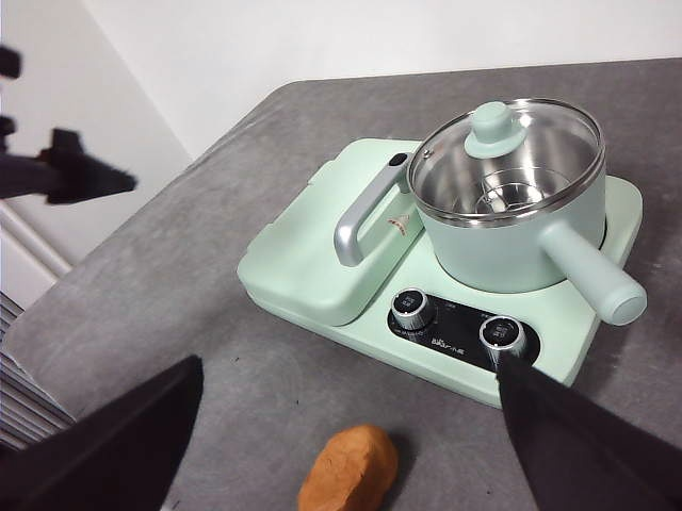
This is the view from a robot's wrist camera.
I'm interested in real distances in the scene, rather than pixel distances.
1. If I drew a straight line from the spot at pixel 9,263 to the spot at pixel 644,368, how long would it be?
about 151.0 centimetres
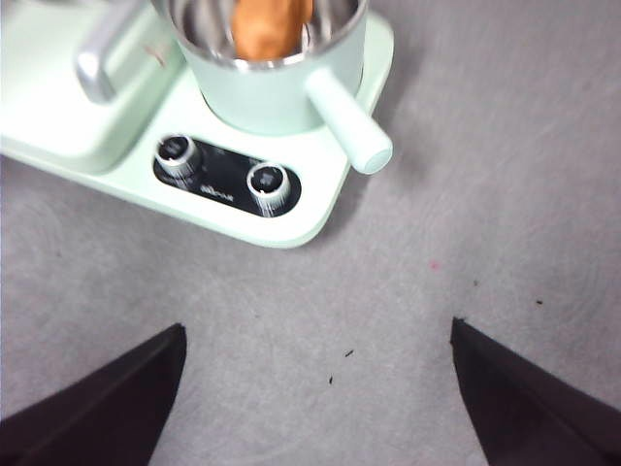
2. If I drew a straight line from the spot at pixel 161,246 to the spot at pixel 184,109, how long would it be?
about 12.8 centimetres
